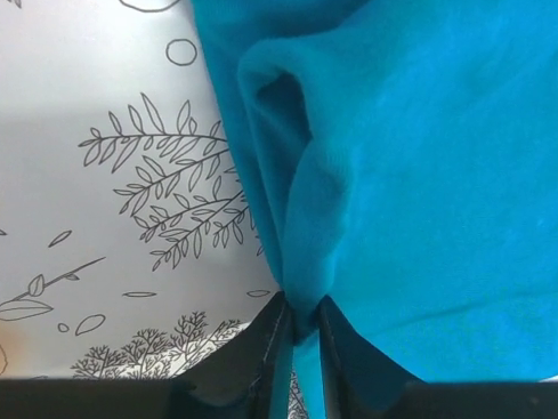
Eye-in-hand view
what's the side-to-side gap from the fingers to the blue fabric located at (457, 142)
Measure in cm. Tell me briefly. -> Estimate: 4.4 centimeters right.
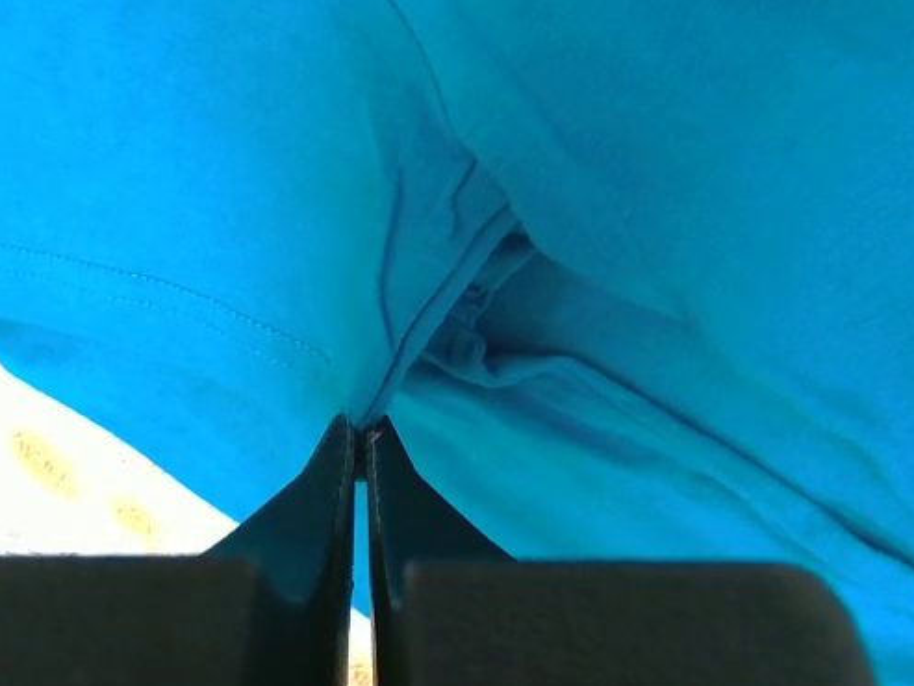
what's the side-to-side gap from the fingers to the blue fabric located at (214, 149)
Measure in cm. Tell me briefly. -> Estimate: 2.9 centimeters left.
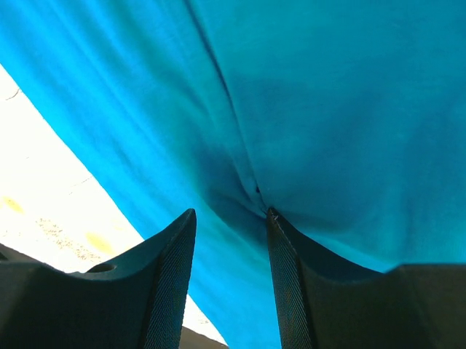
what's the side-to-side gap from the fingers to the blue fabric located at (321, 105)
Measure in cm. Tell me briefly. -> Estimate: 3.4 centimeters right.
